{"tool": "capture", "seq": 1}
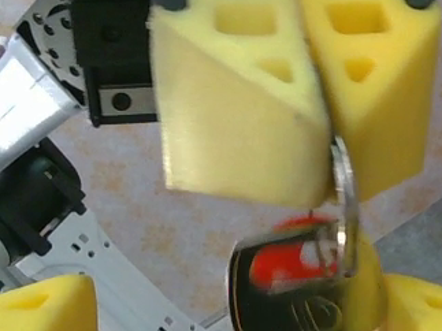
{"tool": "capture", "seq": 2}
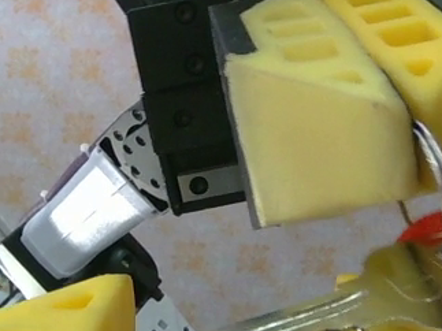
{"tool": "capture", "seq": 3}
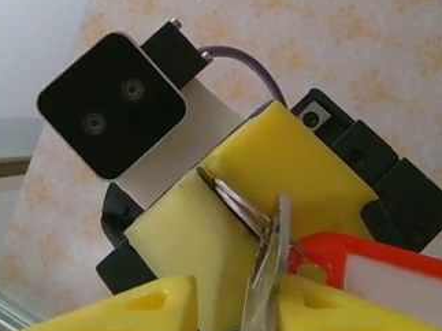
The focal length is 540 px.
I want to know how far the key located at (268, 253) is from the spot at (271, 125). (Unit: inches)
distance from the key located at (268, 253) to the spot at (271, 125) is roughly 1.2 inches
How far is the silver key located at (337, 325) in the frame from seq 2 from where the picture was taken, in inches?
Judging by eye, the silver key located at (337, 325) in the frame from seq 2 is 3.1 inches from the camera.
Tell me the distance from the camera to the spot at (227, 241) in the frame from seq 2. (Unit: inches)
Measured from the camera, the spot at (227, 241) in the frame from seq 2 is 31.0 inches away.
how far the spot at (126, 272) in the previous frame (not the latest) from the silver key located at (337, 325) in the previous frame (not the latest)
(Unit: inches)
The distance separating the spot at (126, 272) in the previous frame (not the latest) and the silver key located at (337, 325) in the previous frame (not the latest) is roughly 16.7 inches.
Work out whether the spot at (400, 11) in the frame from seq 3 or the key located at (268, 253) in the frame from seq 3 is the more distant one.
In terms of distance to the camera, between the spot at (400, 11) in the frame from seq 3 and the key located at (268, 253) in the frame from seq 3 the larger belongs to the spot at (400, 11) in the frame from seq 3.
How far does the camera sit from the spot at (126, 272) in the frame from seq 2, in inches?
The z-distance from the camera to the spot at (126, 272) in the frame from seq 2 is 19.1 inches.
